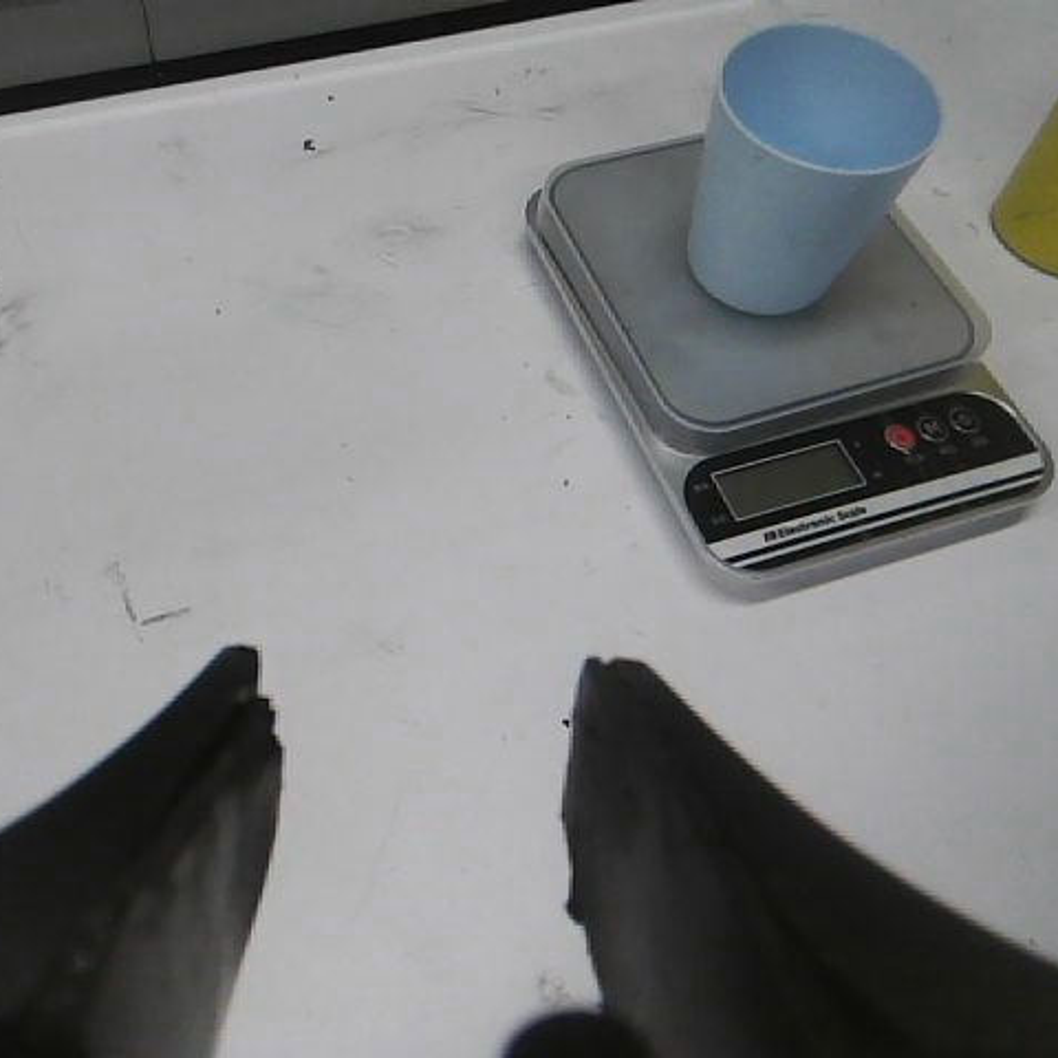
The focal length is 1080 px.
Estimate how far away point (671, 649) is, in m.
0.380
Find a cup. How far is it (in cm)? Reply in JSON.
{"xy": [807, 166], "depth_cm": 34.0}
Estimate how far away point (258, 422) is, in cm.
42.2
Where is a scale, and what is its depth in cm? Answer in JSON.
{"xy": [620, 355], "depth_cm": 41.2}
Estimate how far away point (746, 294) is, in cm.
40.5
